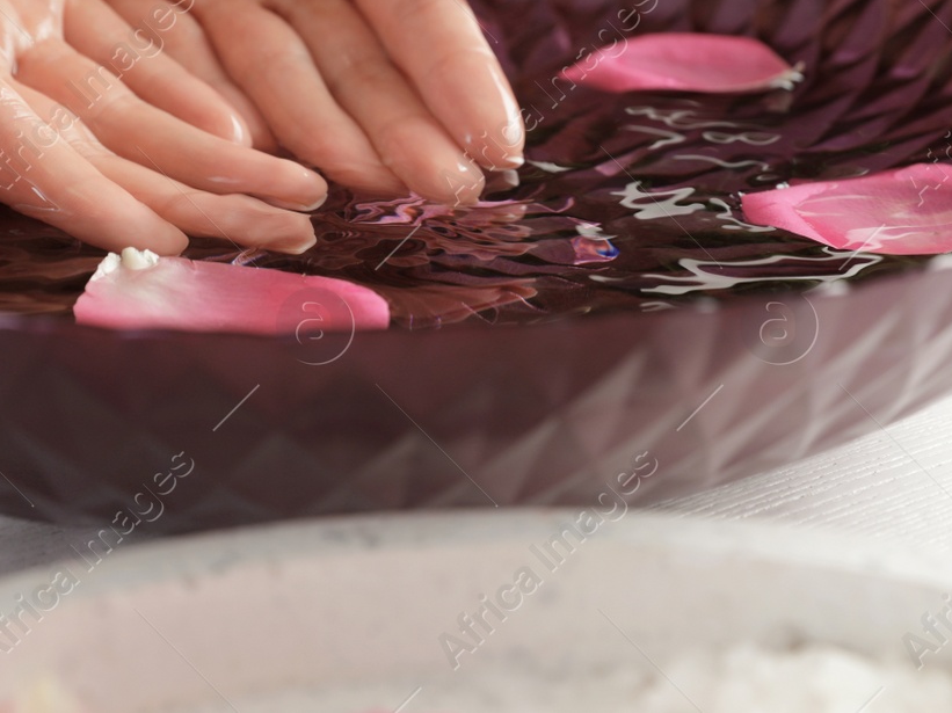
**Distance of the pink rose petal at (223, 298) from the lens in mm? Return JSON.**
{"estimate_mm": 360}

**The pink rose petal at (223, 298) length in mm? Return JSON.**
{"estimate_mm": 47}

